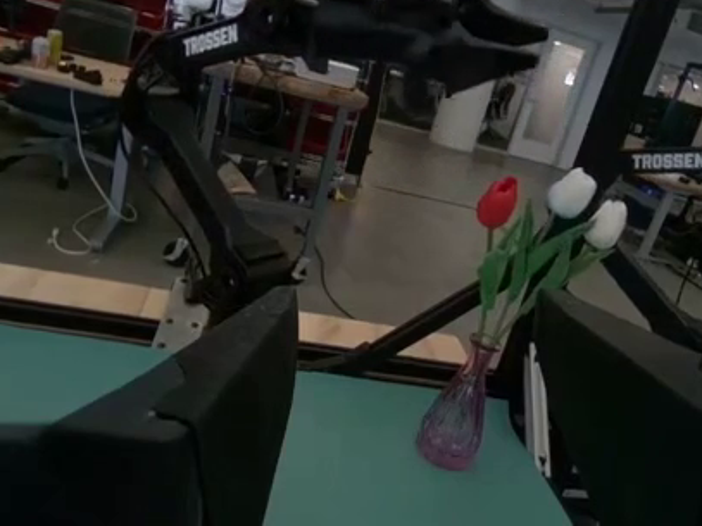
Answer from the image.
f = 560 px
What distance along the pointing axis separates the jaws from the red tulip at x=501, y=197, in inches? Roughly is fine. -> 15 inches
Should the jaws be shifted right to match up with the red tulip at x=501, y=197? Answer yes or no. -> yes
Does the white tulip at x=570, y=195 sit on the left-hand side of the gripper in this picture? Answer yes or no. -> no
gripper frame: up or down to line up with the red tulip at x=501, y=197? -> down
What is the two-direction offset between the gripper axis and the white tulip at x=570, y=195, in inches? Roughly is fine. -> 7 inches to the right, then 4 inches down
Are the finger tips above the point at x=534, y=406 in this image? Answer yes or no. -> yes
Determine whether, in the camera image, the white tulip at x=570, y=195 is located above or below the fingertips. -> above
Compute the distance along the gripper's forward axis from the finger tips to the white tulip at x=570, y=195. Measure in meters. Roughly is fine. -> 0.40 meters
